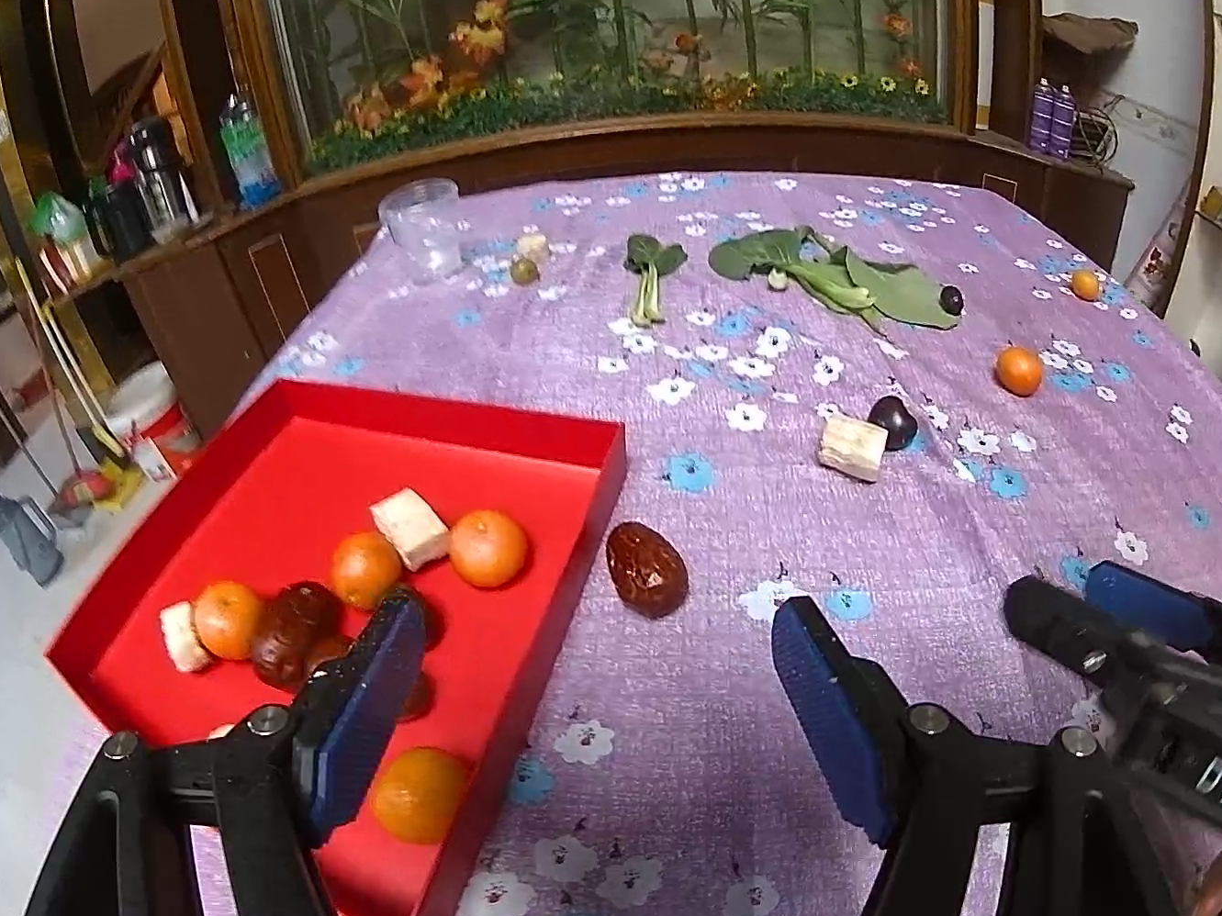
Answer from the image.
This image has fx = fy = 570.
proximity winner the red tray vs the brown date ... brown date
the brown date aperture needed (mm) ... 28
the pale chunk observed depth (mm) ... 253
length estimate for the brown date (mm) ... 43
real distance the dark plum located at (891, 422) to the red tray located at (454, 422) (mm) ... 235
